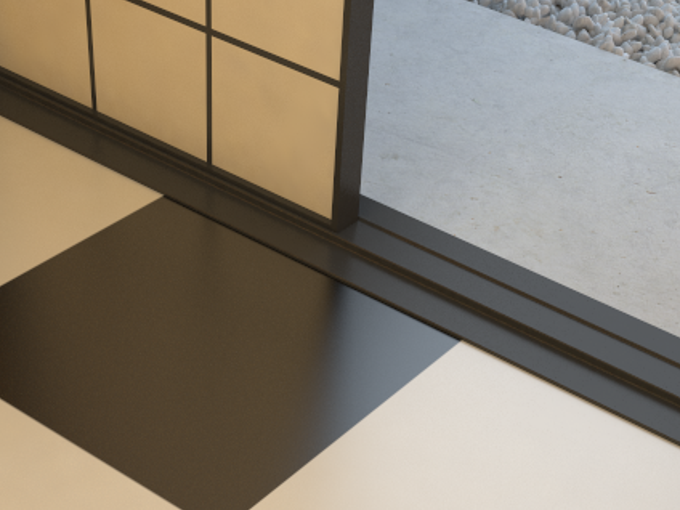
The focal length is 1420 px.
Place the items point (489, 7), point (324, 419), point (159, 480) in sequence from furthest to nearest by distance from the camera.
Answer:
point (489, 7), point (324, 419), point (159, 480)

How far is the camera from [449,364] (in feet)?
7.40

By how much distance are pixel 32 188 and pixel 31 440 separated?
2.32 feet

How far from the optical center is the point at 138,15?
264cm

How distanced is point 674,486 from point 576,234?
0.90 meters

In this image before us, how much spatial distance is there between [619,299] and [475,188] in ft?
1.48

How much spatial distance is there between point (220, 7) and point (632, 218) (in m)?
0.97

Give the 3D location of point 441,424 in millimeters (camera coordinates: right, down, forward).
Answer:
(154, 256, 2131)

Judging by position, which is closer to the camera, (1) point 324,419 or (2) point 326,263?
(1) point 324,419

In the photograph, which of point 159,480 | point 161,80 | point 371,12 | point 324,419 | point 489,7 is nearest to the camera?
point 159,480

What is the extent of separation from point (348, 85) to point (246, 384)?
54 centimetres

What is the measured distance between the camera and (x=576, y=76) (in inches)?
136

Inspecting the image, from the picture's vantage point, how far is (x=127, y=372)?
2.19m

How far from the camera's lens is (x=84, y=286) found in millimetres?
2381

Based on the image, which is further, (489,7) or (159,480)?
(489,7)

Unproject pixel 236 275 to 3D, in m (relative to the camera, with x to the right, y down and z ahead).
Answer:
(-0.18, 0.04, 2.43)

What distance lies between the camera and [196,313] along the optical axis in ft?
7.66

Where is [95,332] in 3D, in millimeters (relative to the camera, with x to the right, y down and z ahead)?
(-392, 125, 2275)

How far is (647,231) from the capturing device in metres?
2.88

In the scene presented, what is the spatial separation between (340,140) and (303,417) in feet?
1.75

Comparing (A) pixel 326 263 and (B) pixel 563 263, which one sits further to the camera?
(B) pixel 563 263

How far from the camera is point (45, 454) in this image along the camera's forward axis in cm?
203

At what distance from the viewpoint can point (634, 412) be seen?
217cm
